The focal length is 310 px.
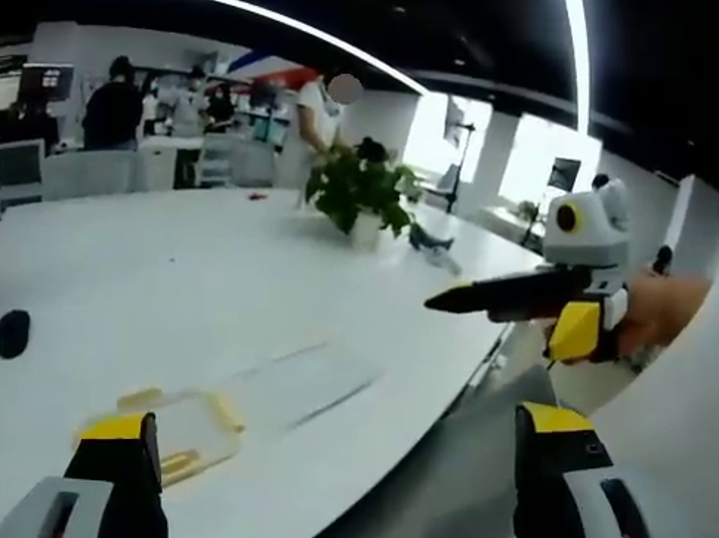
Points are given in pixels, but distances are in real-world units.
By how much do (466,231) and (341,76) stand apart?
1.116 metres

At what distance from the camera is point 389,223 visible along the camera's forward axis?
954 millimetres

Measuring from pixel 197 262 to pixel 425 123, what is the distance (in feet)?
19.126

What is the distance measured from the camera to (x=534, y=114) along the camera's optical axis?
14.801 ft

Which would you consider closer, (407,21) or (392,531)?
(392,531)

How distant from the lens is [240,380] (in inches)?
15.04

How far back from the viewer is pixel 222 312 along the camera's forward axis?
0.503 meters

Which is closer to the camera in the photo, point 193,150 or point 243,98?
point 193,150

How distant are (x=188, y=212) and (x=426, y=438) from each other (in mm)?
923

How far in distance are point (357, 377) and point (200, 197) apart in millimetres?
964

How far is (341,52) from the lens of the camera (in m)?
4.964

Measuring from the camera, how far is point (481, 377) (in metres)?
0.592

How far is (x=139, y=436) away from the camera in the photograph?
0.066 metres

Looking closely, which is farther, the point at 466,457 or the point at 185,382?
the point at 185,382

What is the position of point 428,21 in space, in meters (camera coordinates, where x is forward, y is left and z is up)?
(3.216, -1.006, 3.352)

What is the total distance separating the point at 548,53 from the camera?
2.824 m

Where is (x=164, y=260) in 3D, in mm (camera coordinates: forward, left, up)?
(592, 423, 18)
